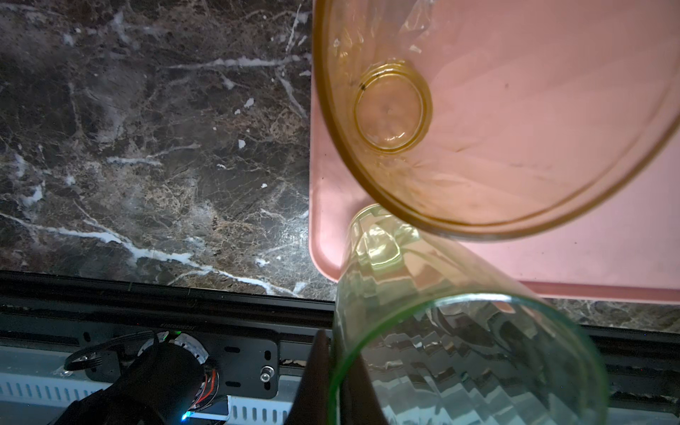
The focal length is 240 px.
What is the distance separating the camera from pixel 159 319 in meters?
0.240

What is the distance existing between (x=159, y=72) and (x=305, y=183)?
0.138 metres

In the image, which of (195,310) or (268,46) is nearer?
(268,46)

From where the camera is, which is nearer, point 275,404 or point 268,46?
point 268,46

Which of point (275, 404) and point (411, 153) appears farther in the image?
point (275, 404)

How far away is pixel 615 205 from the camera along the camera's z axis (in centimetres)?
19.6

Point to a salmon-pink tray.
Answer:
(625, 257)

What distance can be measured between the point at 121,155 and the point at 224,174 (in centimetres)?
8.8

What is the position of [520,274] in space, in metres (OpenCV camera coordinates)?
(0.167, 0.058, 0.213)

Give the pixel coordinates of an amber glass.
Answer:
(390,110)

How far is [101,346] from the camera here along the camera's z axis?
23.6 centimetres

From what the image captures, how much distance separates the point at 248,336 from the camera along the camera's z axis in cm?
23.5

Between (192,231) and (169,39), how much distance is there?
14.4cm

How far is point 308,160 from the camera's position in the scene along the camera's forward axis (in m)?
0.199

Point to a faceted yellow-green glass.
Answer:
(459, 350)

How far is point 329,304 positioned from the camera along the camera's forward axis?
0.230m

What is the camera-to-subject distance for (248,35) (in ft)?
0.585

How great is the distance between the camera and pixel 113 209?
0.703ft

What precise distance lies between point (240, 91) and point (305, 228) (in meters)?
0.117

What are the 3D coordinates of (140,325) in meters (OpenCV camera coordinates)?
(-0.191, 0.111, 0.236)
